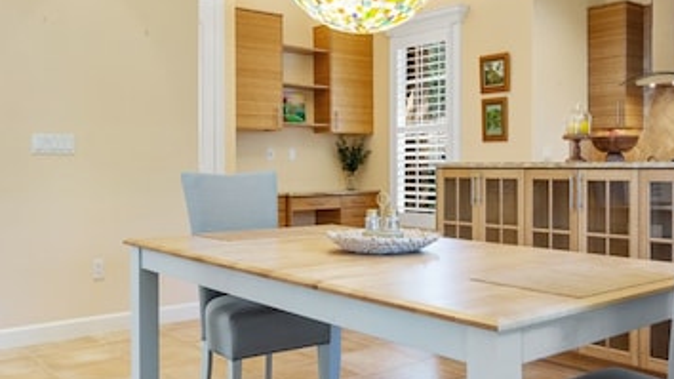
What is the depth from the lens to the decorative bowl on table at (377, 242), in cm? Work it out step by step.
Edges: (328, 237), (438, 239)
Actual size across the view ~ 35.6 cm
Size in the image = sqrt((438 - 328)**2 + (239 - 237)**2) = 110 px
Focal length ~ 690 px
Distance from the camera = focal length * actual size / size in the image = 690 * 35.6 / 110 = 223.3 cm
